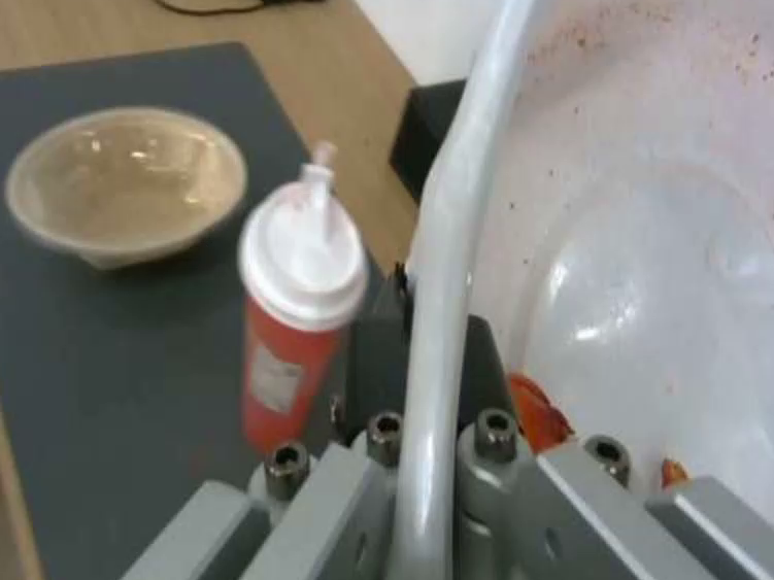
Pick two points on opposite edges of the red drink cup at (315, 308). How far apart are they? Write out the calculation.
Actual size ≈ 7.9 cm
Edge pixels: (246, 310), (357, 307)
Size in the image = √((357 − 246)² + (310 − 307)²) = 111 px
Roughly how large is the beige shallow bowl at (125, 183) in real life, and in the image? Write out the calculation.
Actual size ≈ 15.6 cm
Edge pixels: (107, 110), (145, 260)
Size in the image = √((145 − 107)² + (260 − 110)²) = 155 px
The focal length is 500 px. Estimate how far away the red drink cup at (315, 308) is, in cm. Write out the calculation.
Depth = focal length × actual size / size in the image = 500 × 7.9 / 111 = 35.6 cm
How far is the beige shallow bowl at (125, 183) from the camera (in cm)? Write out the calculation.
Depth = focal length × actual size / size in the image = 500 × 15.6 / 155 = 50.3 cm
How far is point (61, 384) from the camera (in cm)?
44.8
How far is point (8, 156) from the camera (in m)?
0.542
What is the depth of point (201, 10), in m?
0.780
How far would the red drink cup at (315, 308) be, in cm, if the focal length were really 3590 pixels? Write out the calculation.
Depth = focal length × actual size / size in the image = 3590 × 7.9 / 111 = 255.5 cm
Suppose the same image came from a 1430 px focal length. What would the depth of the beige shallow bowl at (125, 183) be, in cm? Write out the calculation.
Depth = focal length × actual size / size in the image = 1430 × 15.6 / 155 = 143.9 cm
